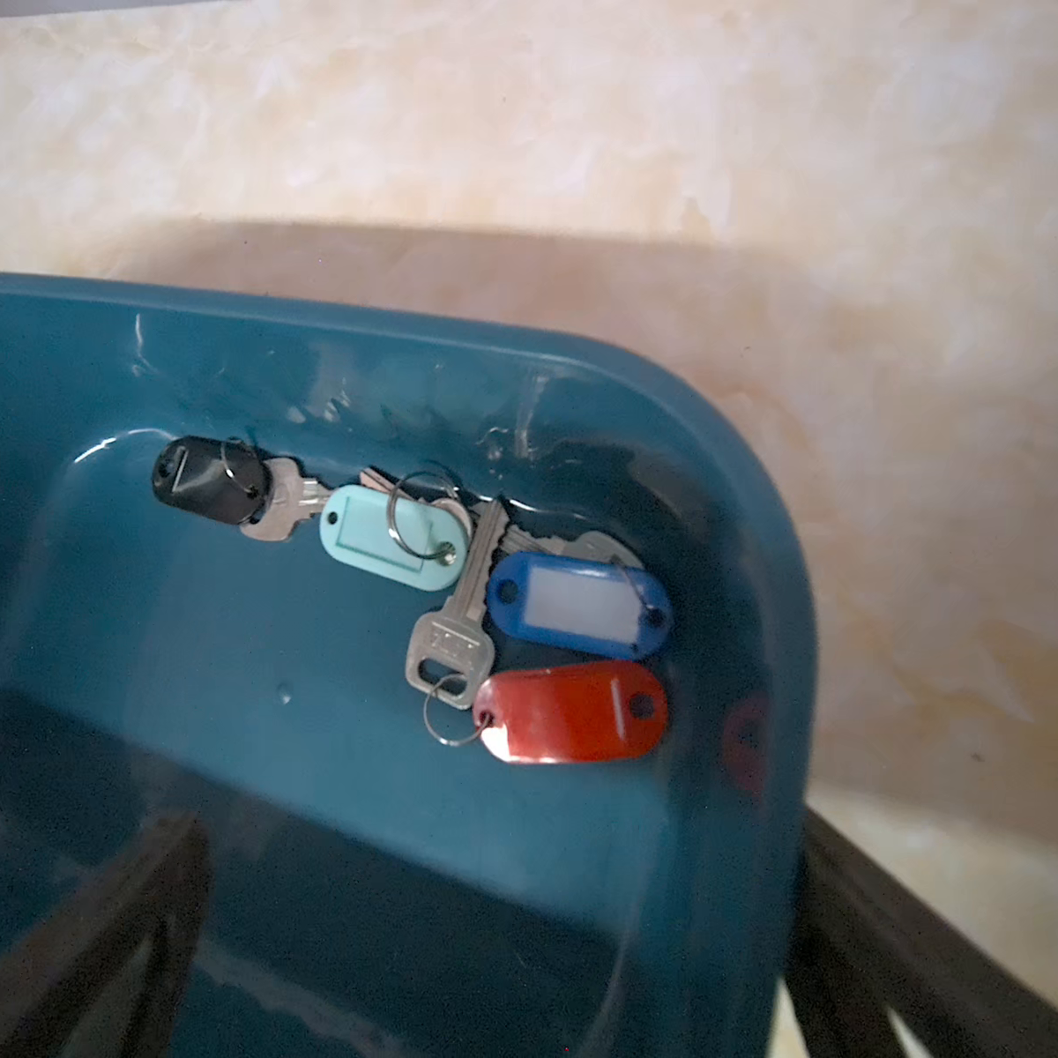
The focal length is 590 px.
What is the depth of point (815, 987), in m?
0.087
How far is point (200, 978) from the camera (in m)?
0.164
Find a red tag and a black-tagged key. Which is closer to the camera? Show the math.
Red tag: at (578, 714), depth ≈ 15.1 cm
Black-tagged key: at (208, 475), depth ≈ 19.2 cm
Comparison: 15.1 < 19.2
Answer: red tag
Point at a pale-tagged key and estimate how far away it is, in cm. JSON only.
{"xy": [296, 501], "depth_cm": 19.1}
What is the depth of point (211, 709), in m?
0.185
